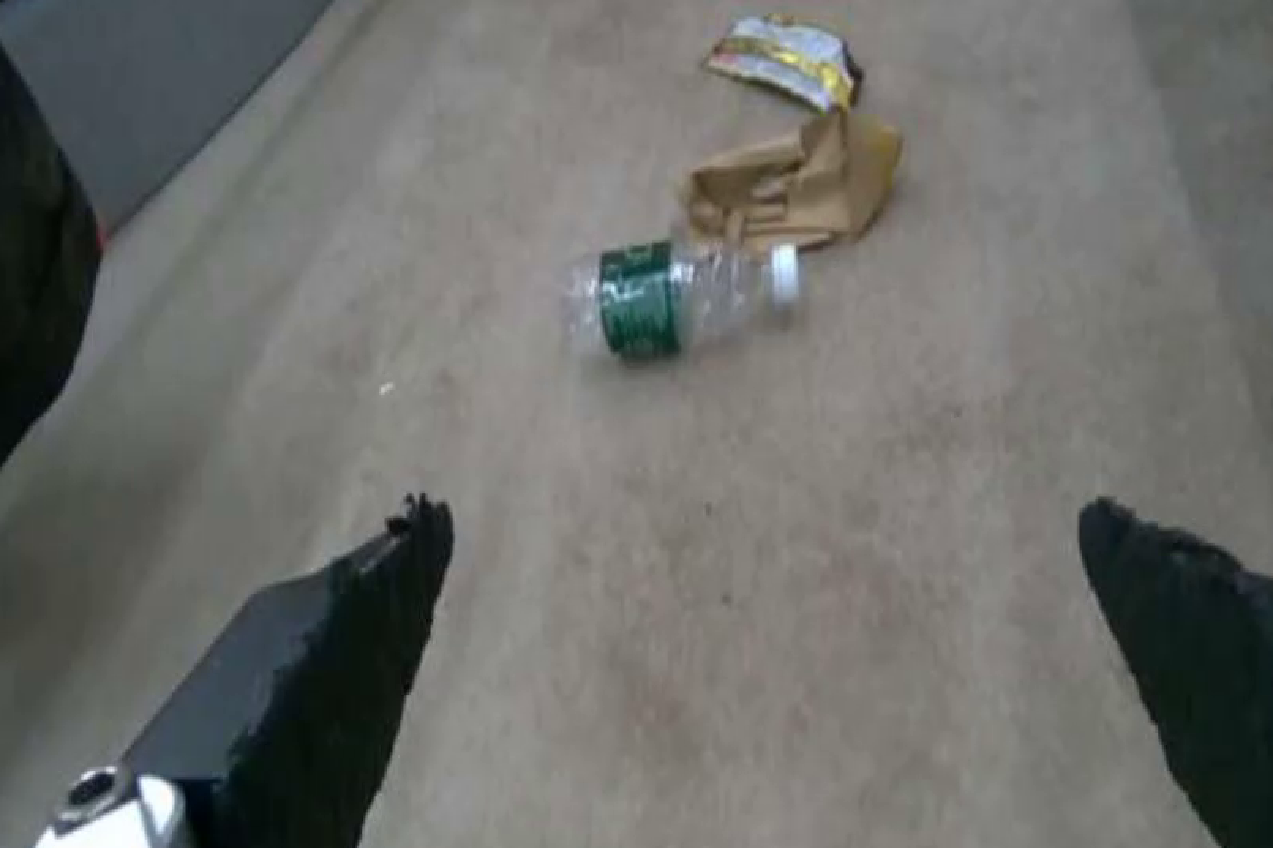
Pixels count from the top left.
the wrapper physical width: 6.7 cm
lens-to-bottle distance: 55.1 cm
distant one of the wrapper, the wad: the wrapper
